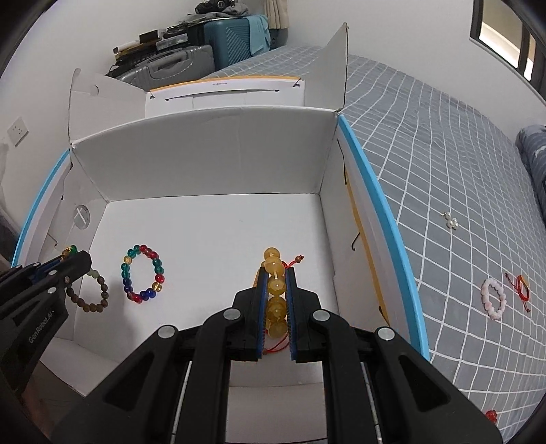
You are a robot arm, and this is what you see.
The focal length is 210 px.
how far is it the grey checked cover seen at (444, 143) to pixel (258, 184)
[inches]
Approximately 22.3 inches.

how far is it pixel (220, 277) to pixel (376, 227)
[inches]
Approximately 6.1 inches.

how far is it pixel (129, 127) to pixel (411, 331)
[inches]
Approximately 11.3 inches.

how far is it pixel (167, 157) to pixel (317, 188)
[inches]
Approximately 7.3 inches.

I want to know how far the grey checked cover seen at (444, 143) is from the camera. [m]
Approximately 0.437 meters.

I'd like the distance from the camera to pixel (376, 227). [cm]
12.0 centimeters or so.

